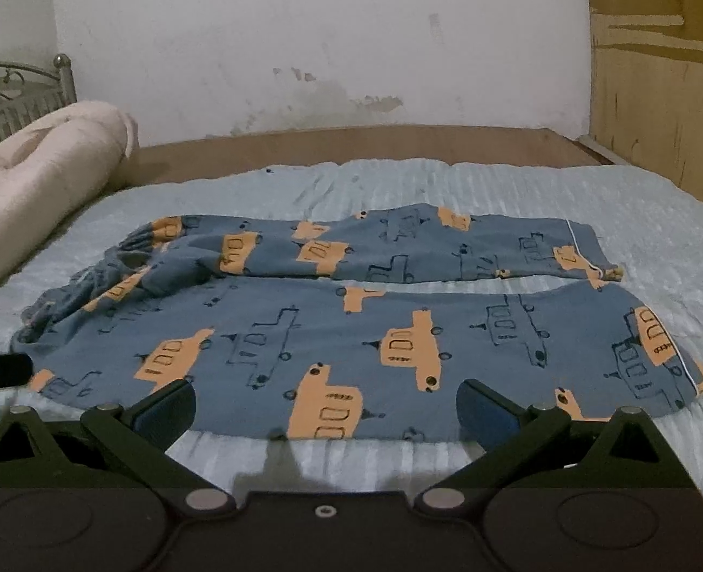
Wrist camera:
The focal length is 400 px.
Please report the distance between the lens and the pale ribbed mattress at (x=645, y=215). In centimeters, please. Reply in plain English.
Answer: The estimated depth of the pale ribbed mattress at (x=645, y=215) from the camera is 47.8 centimeters.
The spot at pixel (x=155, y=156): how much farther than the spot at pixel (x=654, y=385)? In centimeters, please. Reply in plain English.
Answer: Taking the spot at pixel (x=654, y=385) as the reference, the spot at pixel (x=155, y=156) is farther away by 118.8 centimeters.
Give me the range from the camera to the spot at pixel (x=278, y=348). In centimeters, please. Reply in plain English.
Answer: Measured from the camera, the spot at pixel (x=278, y=348) is 29.5 centimeters away.
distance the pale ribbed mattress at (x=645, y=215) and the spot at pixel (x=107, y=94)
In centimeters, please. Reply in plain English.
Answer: The real-world distance between the pale ribbed mattress at (x=645, y=215) and the spot at pixel (x=107, y=94) is approximately 209.8 centimeters.
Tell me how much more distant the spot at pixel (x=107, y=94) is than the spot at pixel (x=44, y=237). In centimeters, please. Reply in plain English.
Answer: Along the optical axis, the spot at pixel (x=107, y=94) is offset behind the spot at pixel (x=44, y=237) by 93.3 centimeters.
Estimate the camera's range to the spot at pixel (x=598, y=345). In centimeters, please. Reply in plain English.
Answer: The estimated depth of the spot at pixel (x=598, y=345) from the camera is 25.7 centimeters.
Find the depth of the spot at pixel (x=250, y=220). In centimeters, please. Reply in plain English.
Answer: The distance from the camera to the spot at pixel (x=250, y=220) comes out to 53.9 centimeters.
